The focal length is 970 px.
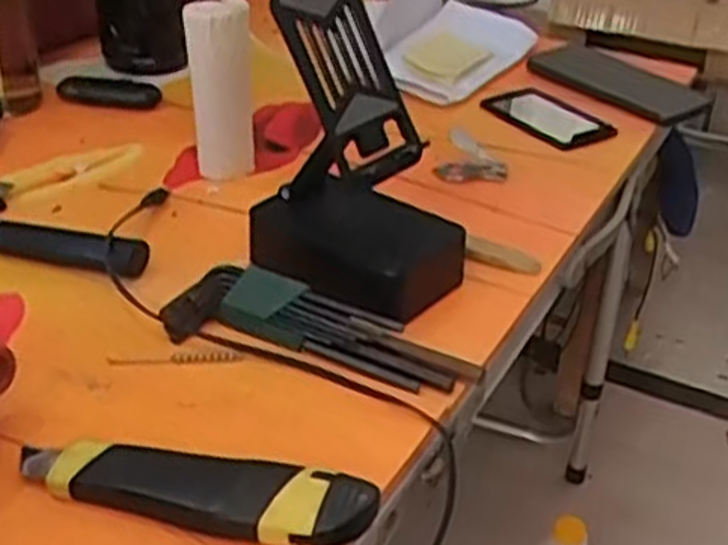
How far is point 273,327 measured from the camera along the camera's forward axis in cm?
54.4

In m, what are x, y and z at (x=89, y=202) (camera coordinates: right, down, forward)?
(-0.187, -0.048, 0.675)

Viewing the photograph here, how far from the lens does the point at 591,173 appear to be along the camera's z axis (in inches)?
29.78

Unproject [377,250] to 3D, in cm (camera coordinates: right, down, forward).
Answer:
(0.8, -1.2, 55.3)

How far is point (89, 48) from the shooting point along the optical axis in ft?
2.882

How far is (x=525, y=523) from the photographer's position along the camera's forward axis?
123.0cm

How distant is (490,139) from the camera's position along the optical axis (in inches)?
30.23

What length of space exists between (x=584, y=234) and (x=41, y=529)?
1.394 ft

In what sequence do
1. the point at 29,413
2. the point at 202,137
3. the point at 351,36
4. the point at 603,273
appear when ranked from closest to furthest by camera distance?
the point at 29,413 → the point at 351,36 → the point at 202,137 → the point at 603,273

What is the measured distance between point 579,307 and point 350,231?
0.604 meters

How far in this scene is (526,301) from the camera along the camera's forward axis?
0.585 metres

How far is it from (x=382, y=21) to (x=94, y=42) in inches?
10.28

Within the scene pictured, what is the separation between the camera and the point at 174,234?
2.108 ft

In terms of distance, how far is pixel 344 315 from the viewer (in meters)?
0.539

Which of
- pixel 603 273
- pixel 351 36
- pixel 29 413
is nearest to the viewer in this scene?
pixel 29 413

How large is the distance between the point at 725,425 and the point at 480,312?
34.47 inches

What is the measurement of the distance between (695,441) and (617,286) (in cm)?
29.5

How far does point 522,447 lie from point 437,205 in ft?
2.000

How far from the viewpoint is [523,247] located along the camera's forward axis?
640 mm

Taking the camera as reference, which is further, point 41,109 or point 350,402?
point 41,109

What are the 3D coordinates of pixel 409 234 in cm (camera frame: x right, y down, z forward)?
(2.7, -2.3, 58.7)

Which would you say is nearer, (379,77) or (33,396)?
(33,396)

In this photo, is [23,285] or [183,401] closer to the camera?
[183,401]
